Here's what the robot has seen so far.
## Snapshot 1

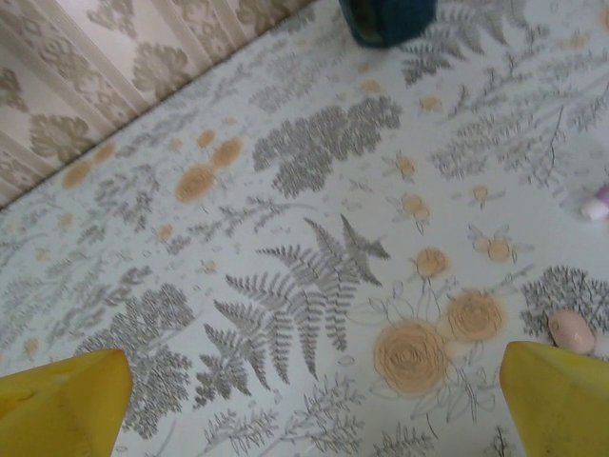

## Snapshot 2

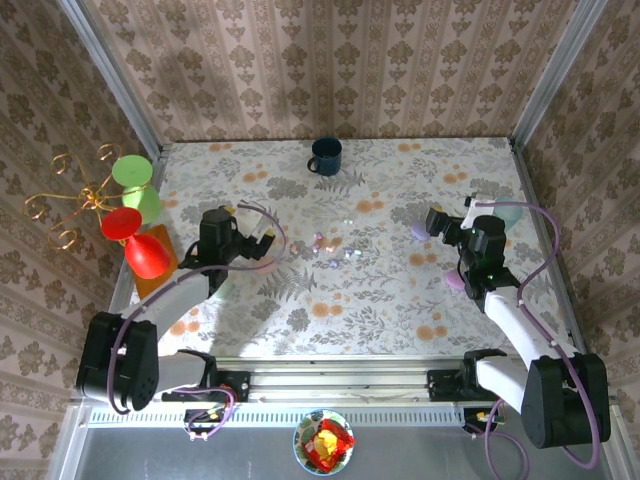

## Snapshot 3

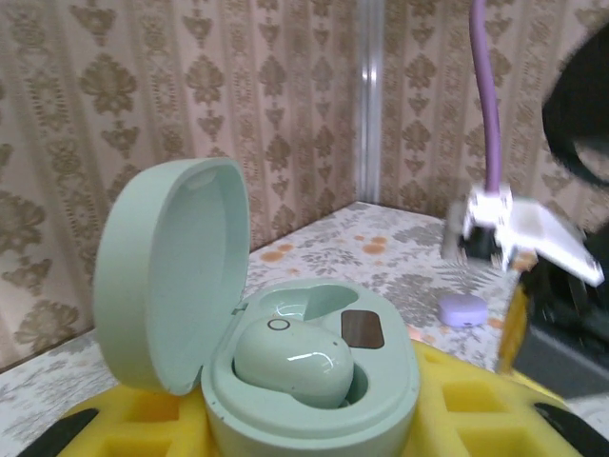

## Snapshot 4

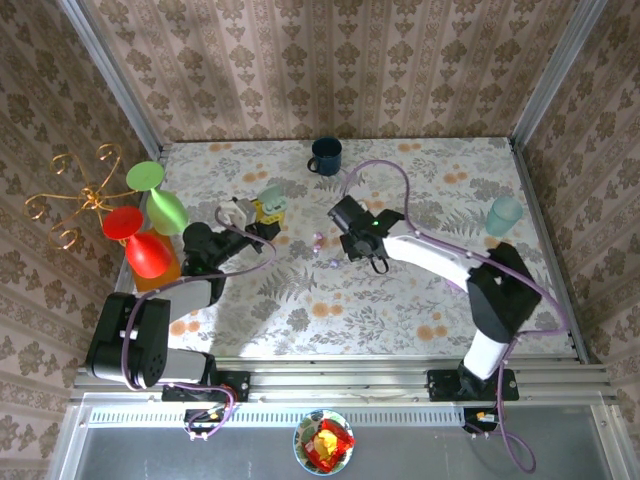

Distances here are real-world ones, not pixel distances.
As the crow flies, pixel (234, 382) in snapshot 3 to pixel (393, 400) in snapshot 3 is 25 mm.
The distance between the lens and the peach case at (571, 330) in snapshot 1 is 176 mm.
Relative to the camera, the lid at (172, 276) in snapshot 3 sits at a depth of 69 mm.
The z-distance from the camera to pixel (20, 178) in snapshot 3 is 403 mm.
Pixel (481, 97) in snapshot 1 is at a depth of 276 mm.
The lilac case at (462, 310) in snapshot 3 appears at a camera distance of 446 mm.
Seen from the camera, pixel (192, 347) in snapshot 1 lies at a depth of 256 mm.
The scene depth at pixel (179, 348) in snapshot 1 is 260 mm.
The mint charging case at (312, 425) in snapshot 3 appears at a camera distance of 52 mm.
